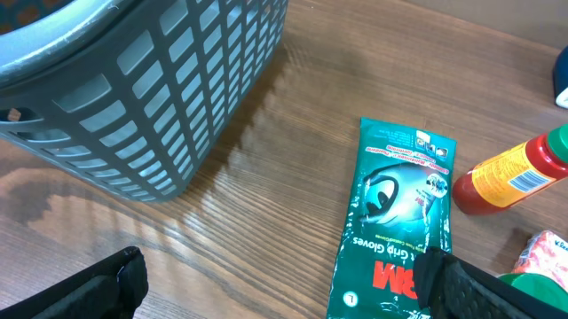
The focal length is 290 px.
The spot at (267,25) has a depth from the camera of 35 cm.
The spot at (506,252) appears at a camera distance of 36 cm.
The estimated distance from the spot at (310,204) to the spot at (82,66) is 29 cm.
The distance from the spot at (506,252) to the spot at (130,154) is 44 cm.
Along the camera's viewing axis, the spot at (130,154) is 21 cm out.
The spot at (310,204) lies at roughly 38 cm from the camera.
